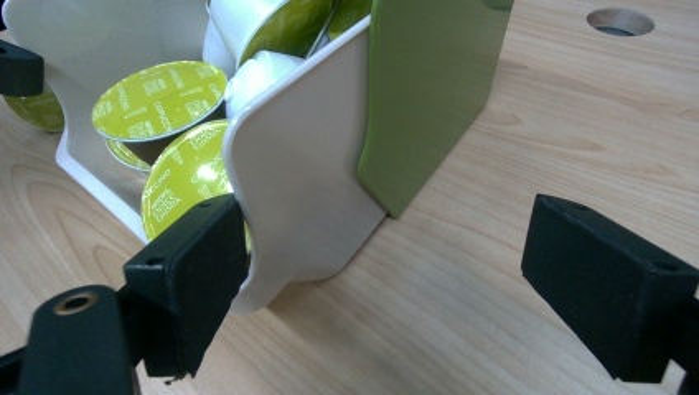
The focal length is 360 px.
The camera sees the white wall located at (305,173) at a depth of 10 cm.
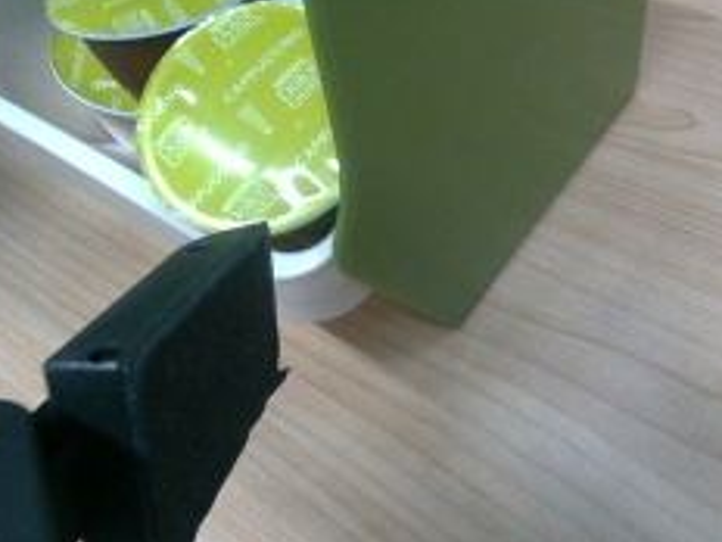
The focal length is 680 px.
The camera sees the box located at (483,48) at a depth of 14 cm.
